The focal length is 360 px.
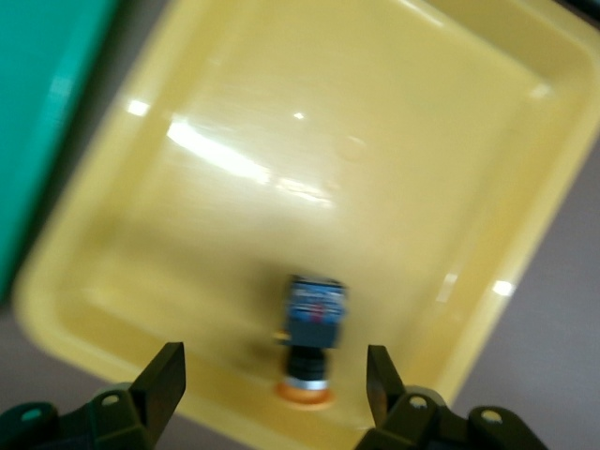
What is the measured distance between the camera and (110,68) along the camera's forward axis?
0.229 metres

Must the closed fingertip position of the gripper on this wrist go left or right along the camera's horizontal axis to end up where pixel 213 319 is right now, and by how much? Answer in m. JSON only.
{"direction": "left", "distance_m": 0.049}

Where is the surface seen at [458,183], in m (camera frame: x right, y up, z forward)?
(0.109, 0.030, 0.252)

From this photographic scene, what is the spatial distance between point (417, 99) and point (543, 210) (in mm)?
112

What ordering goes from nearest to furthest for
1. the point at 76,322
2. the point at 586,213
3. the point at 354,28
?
the point at 76,322 < the point at 354,28 < the point at 586,213

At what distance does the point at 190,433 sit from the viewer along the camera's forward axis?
245 millimetres

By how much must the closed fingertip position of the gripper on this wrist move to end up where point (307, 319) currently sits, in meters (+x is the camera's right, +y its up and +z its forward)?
(0.014, 0.003, 0.057)

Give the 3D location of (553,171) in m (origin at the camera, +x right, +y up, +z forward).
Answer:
(0.168, 0.037, 0.241)

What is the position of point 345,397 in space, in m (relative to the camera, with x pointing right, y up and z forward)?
(0.030, -0.121, 0.254)

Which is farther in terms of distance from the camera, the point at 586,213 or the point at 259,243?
the point at 586,213

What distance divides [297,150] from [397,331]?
14.3 cm

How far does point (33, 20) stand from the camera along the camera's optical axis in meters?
0.223

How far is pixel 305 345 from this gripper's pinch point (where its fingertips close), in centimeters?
6.2

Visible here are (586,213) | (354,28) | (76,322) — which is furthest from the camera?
(586,213)

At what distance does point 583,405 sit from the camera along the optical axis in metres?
0.270

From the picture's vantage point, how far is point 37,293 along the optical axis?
20.5cm

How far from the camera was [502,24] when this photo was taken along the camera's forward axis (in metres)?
0.234

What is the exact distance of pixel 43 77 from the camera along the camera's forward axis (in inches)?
8.87

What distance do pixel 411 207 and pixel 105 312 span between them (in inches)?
8.44

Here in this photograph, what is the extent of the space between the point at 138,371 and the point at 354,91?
0.224 meters

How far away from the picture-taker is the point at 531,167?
24.9 centimetres

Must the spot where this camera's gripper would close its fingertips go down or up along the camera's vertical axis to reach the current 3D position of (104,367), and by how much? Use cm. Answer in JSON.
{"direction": "down", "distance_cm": 2.4}

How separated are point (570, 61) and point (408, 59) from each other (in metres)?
0.104

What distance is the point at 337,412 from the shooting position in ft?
0.834

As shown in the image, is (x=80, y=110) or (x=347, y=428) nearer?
(x=80, y=110)

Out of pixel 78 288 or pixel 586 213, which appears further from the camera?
pixel 586 213

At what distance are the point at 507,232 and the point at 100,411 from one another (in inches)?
9.78
